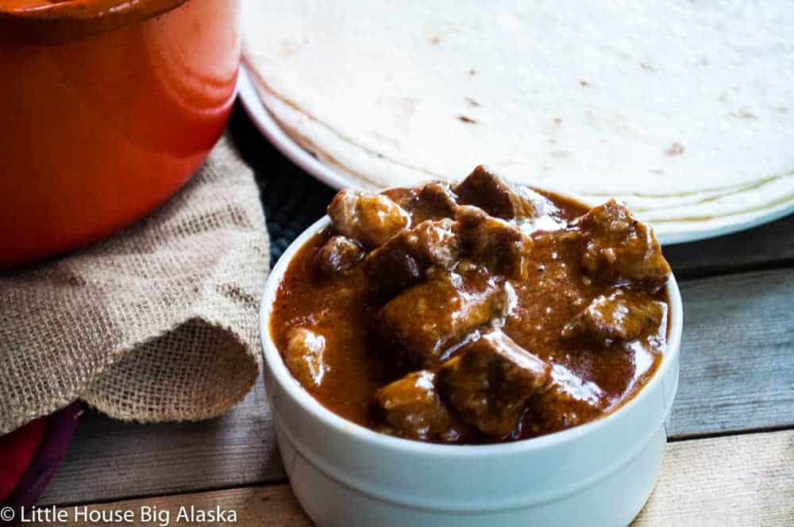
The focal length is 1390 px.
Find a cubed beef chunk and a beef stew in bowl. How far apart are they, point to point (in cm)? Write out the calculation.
Cubed beef chunk: at (442, 314), depth ~ 37.0 cm
Beef stew in bowl: at (472, 309), depth ~ 37.3 cm
Gap in the image plane ~ 0.8 cm
Depth gap = 37.3 - 37.0 = 0.3 cm
Straight-line distance = sqrt(gap in the image plane**2 + depth gap**2) = sqrt(0.8**2 + 0.3**2) = 0.9 cm
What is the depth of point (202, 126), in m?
0.504
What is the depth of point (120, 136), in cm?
46.1
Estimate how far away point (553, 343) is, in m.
0.376
